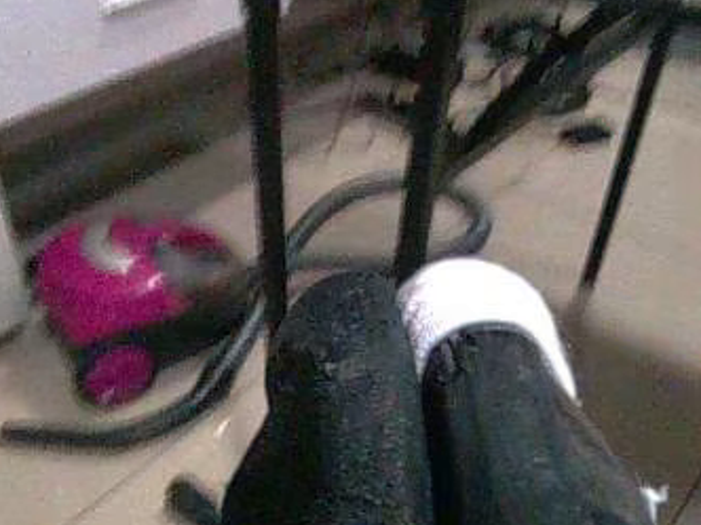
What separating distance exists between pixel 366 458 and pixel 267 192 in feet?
1.934

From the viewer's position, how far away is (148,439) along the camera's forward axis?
1.113 meters

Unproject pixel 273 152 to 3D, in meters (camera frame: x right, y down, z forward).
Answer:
(-0.057, -0.080, 0.628)

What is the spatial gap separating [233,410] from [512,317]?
1.113 metres

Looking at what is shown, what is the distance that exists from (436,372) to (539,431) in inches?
0.53

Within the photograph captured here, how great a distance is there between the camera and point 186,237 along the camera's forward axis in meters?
1.161

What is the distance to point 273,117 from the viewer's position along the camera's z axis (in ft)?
1.997

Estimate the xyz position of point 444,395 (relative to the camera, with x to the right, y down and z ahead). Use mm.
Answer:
(8, 12, 76)

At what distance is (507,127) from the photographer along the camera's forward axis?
32.15 inches

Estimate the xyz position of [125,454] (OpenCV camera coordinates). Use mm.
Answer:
(-292, 248, 1104)

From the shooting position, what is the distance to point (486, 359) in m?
0.078

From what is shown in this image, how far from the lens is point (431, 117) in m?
0.712

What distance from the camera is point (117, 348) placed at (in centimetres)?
108.7

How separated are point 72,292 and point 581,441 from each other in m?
1.077

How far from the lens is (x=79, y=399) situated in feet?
3.849

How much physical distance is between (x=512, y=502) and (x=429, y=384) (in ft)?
0.060

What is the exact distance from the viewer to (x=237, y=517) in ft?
0.219
